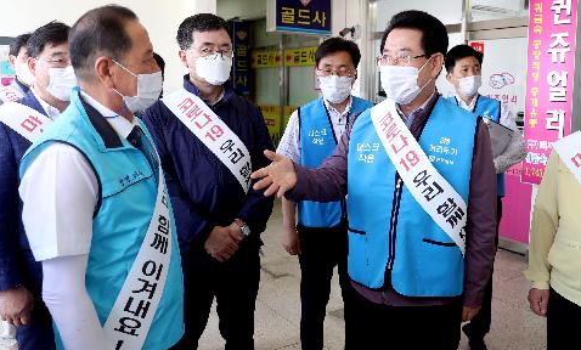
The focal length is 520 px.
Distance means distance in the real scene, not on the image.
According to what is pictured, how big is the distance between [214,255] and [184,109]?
0.55 meters

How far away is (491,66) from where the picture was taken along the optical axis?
4.73m

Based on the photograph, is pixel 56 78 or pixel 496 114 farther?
pixel 496 114

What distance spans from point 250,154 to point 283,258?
2491mm

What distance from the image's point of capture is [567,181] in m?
1.64

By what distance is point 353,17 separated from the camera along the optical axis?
19.7 ft

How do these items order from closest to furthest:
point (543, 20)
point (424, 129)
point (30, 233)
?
point (30, 233), point (424, 129), point (543, 20)

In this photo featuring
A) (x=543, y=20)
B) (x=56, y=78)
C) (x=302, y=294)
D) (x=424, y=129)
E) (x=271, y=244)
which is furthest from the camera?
(x=271, y=244)

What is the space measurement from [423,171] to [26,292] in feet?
4.19

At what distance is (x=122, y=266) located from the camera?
121 centimetres

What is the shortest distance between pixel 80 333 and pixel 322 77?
168 centimetres

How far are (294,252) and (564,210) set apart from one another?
1255 mm

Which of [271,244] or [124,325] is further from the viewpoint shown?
[271,244]

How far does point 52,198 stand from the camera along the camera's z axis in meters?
1.08

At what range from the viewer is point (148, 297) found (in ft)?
4.12

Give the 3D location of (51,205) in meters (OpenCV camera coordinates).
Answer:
(-0.47, 0.06, 1.08)

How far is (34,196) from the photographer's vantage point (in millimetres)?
1103

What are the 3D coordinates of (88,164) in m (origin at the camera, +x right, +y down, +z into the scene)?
(-0.42, -0.02, 1.13)

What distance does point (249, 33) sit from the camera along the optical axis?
27.5ft

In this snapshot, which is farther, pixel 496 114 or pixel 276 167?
pixel 496 114

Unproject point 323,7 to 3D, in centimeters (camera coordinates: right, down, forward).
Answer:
(40, -198, 613)

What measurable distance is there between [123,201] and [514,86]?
4.20 metres

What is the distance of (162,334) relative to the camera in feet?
4.35
